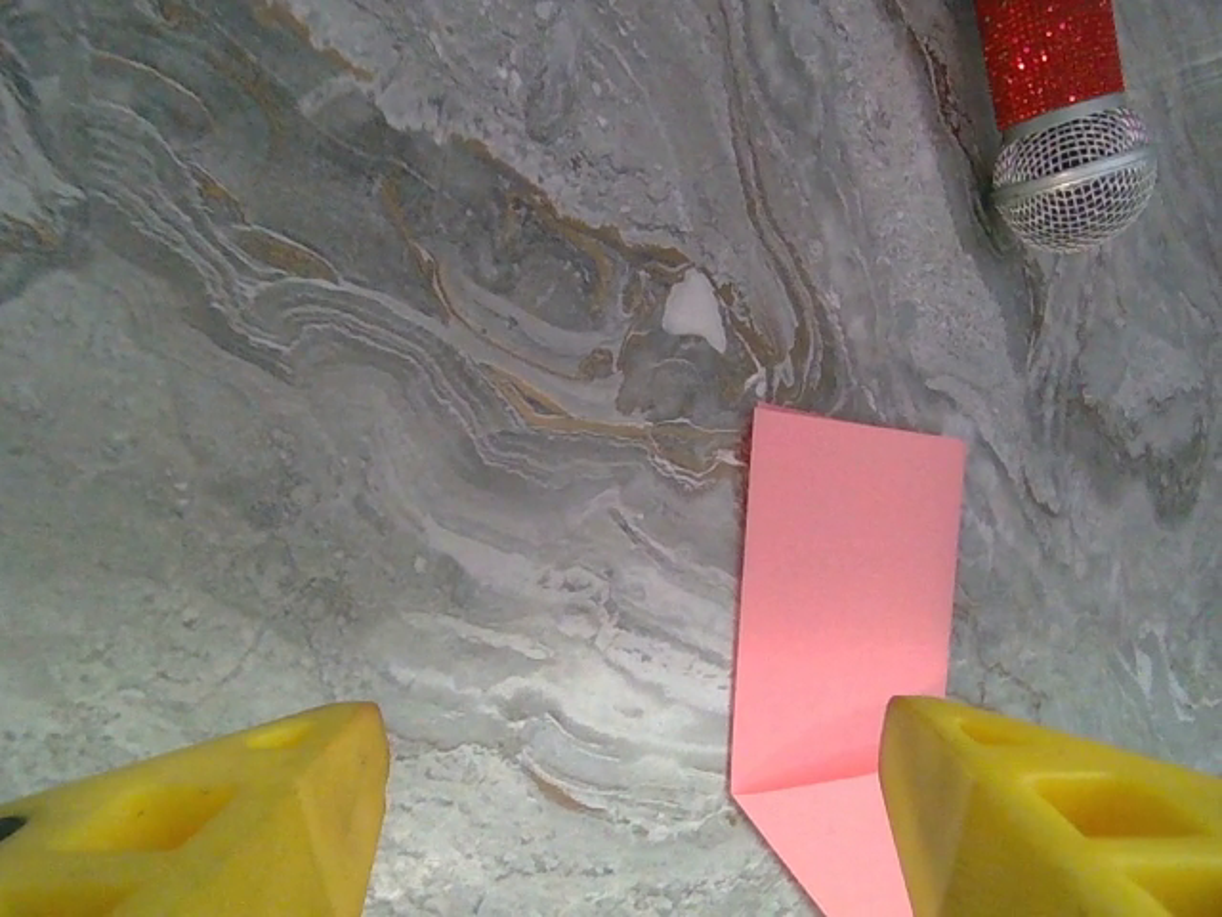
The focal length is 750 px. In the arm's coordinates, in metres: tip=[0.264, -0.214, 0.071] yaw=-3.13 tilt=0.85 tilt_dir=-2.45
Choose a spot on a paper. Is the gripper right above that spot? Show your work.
Paper: at (850, 549)
Spot straight below the gripper: (422, 662)
Error right in the image ≈ 0.132 m
Error up in the image ≈ 0.013 m
Image right, in the arm's axes = (cos(yaw), sin(yaw)) = (cos(-3.13), sin(-3.13)) = (-1.000, -0.012)
Image up, in the arm's axes = (-sin(yaw), cos(yaw)) = (0.012, -1.000)
Move = error right * image right + error up * image up = 0.132 * (-1.000, -0.012) + 0.013 * (0.012, -1.000) = (-0.132, -0.015) m
New position = tip + move = (0.264, -0.214) + (-0.132, -0.015) = (0.132, -0.229) m
Length of the move = sqrt((-0.132)^2 + (-0.015)^2) = 0.133 m
Lined up (within 0.02 m)? 0.133 >= 0.02, so no
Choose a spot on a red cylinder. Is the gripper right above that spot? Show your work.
Red cylinder: at (1051, 48)
Spot straight below the gripper: (422, 662)
Error right in the image ≈ 0.201 m
Error up in the image ≈ 0.177 m
Image right, in the arm's axes = (cos(yaw), sin(yaw)) = (cos(-3.13), sin(-3.13)) = (-1.000, -0.012)
Image up, in the arm's axes = (-sin(yaw), cos(yaw)) = (0.012, -1.000)
Move = error right * image right + error up * image up = 0.201 * (-1.000, -0.012) + 0.177 * (0.012, -1.000) = (-0.199, -0.179) m
New position = tip + move = (0.264, -0.214) + (-0.199, -0.179) = (0.065, -0.393) m
Length of the move = sqrt((-0.199)^2 + (-0.179)^2) = 0.268 m
Lined up (within 0.02 m)? 0.268 >= 0.02, so no
